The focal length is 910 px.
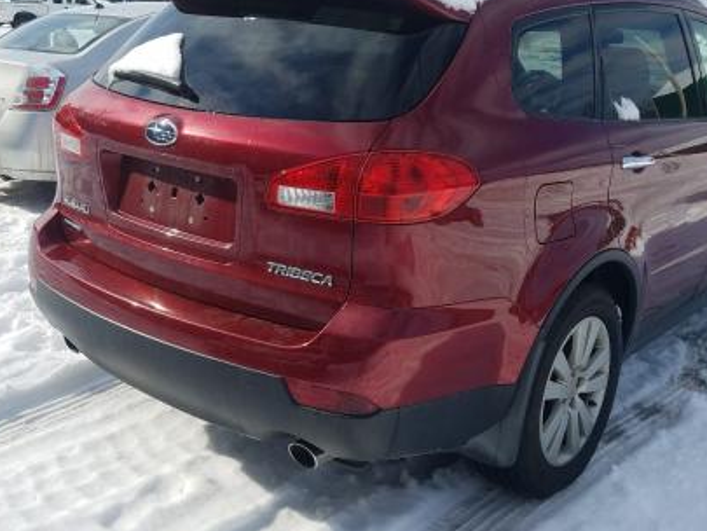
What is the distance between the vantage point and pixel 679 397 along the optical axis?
402 centimetres

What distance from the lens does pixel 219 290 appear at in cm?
272

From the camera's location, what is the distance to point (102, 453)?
11.2 feet

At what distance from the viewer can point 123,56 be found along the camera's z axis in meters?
3.19

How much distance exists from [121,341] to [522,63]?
1541 mm

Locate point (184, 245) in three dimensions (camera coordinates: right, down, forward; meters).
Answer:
(-0.51, -0.06, 2.79)

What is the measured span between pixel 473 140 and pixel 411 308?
520 millimetres

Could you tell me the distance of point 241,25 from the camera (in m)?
2.88

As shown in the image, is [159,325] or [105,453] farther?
[105,453]

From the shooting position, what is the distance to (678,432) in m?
3.69

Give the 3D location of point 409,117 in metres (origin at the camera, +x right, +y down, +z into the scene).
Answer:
(0.15, -0.41, 2.48)

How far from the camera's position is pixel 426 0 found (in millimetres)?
2600

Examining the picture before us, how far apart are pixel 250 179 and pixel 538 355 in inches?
41.9

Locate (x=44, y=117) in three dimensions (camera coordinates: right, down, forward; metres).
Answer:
(-2.07, -0.99, 6.15)

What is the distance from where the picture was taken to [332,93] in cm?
257

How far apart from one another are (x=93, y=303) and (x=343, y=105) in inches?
43.1

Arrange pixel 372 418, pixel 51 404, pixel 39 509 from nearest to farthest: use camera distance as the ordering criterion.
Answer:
pixel 372 418 → pixel 39 509 → pixel 51 404

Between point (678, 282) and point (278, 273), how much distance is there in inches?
80.8

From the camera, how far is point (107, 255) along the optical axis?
3.08 metres

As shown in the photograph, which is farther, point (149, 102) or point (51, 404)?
point (51, 404)

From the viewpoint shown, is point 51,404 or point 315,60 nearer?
point 315,60

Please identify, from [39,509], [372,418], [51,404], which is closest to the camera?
[372,418]

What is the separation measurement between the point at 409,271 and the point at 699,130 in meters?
1.98
